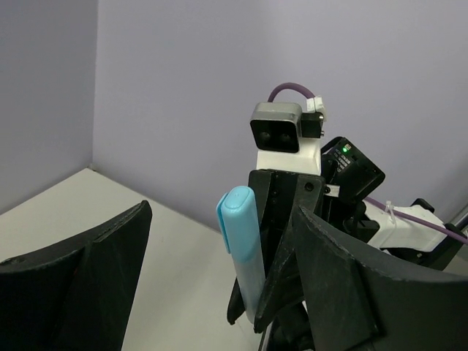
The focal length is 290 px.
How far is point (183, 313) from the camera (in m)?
0.645
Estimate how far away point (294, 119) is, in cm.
23.2
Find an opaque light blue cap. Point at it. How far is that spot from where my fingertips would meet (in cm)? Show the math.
Where the fingertips would meet: pixel (221, 211), depth ≈ 14.9 cm
Opaque light blue cap: pixel (236, 210), depth ≈ 14.5 cm
Forward = object depth − fingertip depth = 14.5 − 14.9 = -0.4 cm
Right of the fingertips ≈ 0.8 cm
Down from the fingertips ≈ -0.1 cm
Straight-line distance = √(forward² + right² + down²) = √((-0.4)² + 0.8² + (-0.1)²) = 0.9 cm
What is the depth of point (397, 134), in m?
0.651
